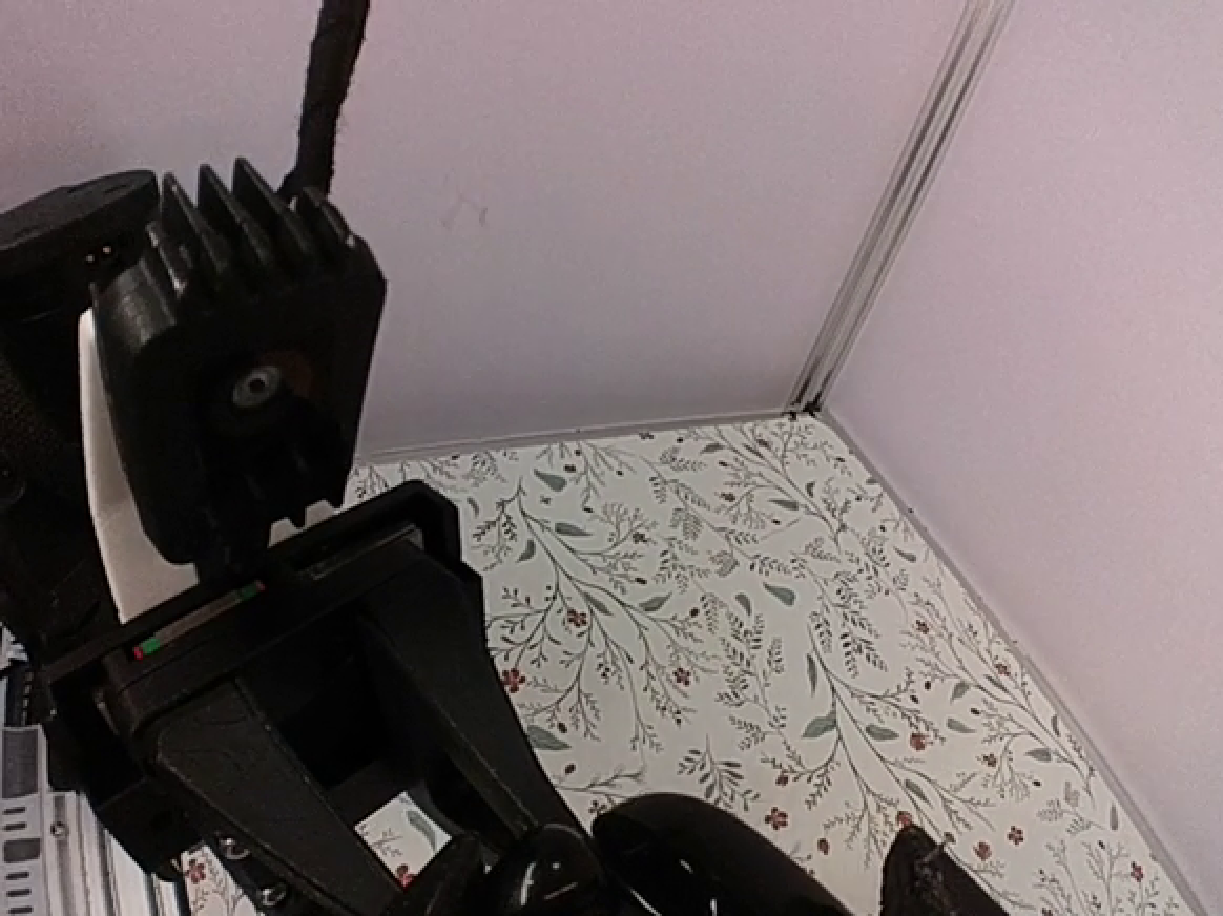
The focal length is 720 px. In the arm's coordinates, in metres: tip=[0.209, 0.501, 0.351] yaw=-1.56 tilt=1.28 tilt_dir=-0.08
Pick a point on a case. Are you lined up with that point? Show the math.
Case: pixel (740, 893)
Where the gripper would land if lowered straight down: (684, 865)
Error right in the image: about 0.007 m
Error up in the image: about -0.006 m
Image right, in the arm's axes = (cos(yaw), sin(yaw)) = (cos(-1.56), sin(-1.56)) = (0.011, -1.000)
Image up, in the arm's axes = (-sin(yaw), cos(yaw)) = (1.000, 0.011)
Move = error right * image right + error up * image up = 0.007 * (0.011, -1.000) + (-0.006) * (1.000, 0.011) = (-0.006, -0.007) m
Goal = tip + move = (0.209, 0.501) + (-0.006, -0.007) = (0.203, 0.494) m
Distance to move = sqrt((-0.006)^2 + (-0.007)^2) = 0.009 m
Lined up (within 0.02 m)? 0.009 < 0.02, so yes
